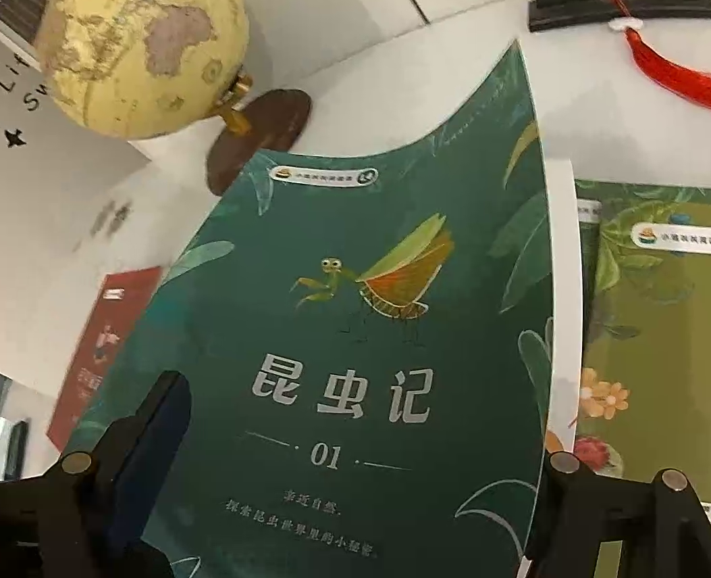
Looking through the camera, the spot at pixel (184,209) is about 426 mm away.
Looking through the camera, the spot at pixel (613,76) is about 194 mm away.
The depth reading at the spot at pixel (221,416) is 136 mm.
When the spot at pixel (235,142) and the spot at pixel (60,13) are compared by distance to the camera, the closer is the spot at pixel (60,13).
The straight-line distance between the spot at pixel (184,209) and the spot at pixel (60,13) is 258 mm.
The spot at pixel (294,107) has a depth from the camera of 364 mm.
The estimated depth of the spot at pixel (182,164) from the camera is 511 mm.
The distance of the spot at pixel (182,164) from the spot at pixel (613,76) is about 507 mm.
